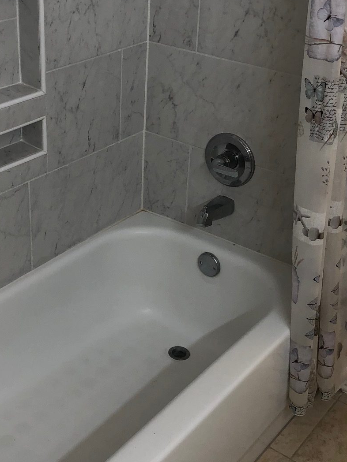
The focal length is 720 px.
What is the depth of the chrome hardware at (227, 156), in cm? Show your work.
Opposite edges: (229, 133), (229, 186)
Real size ≈ 16.5 cm
Apparent size = 186 - 133 = 53 px
Depth = focal length * real size / apparent size = 720 * 16.5 / 53 = 224.2 cm
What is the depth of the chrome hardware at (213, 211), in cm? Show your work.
Opposite edges: (197, 222), (234, 202)
Real size ≈ 13.3 cm
Apparent size = sqrt((234 - 197)^2 + (222 - 202)^2) = 42 px
Depth = focal length * real size / apparent size = 720 * 13.3 / 42 = 228.0 cm
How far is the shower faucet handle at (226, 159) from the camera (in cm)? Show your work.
Opposite edges: (229, 133), (229, 186)
Real size ≈ 16.5 cm
Apparent size = 186 - 133 = 53 px
Depth = focal length * real size / apparent size = 720 * 16.5 / 53 = 224.2 cm
